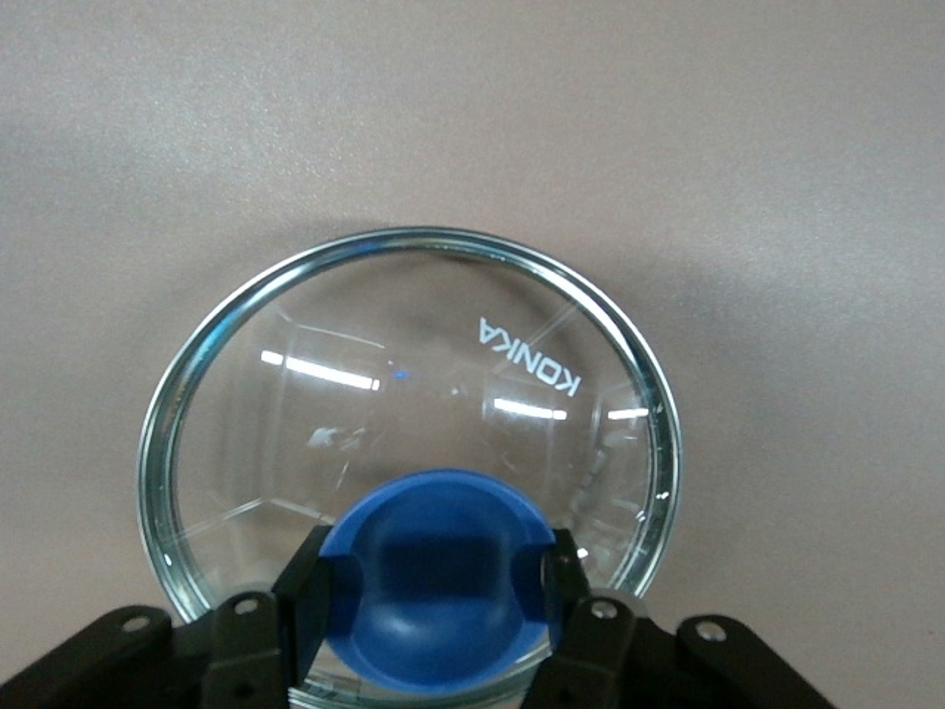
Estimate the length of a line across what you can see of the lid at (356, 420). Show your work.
Actual size ≈ 16.1 cm
Endpoints: (144, 432), (671, 403)
Size in pixels = √((671 − 144)² + (432 − 403)²) = 528 px
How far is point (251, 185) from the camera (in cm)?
19.3
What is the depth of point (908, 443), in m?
0.235
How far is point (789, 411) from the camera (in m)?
0.227
